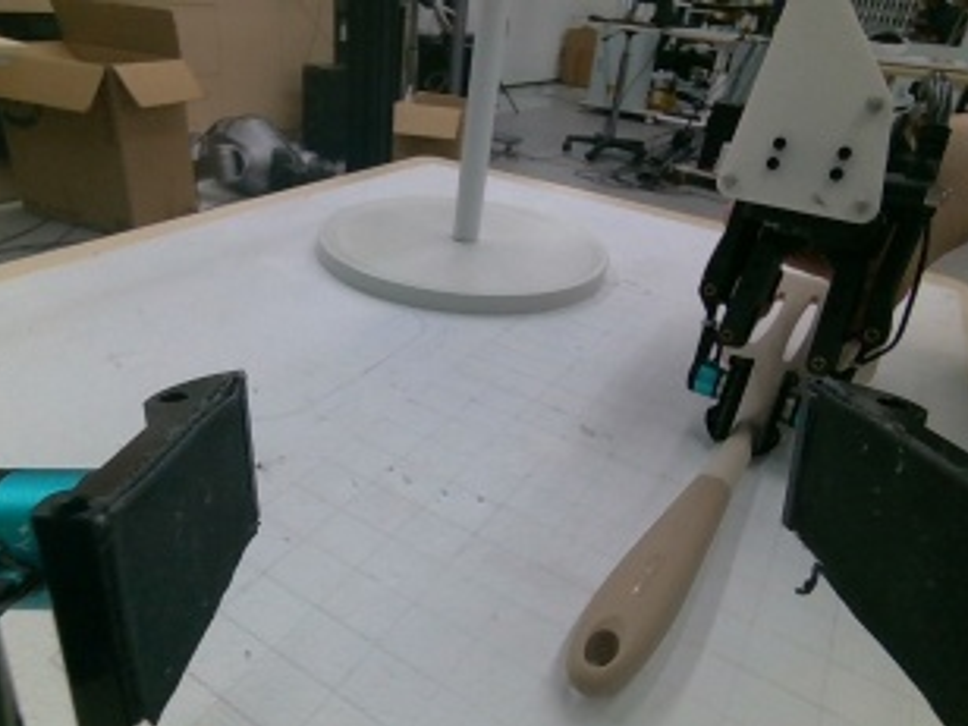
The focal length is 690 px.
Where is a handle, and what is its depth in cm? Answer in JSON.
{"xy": [627, 620], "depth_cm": 19.7}
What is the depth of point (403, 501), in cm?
26.4
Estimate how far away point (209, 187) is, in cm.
249.4
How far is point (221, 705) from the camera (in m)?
0.18
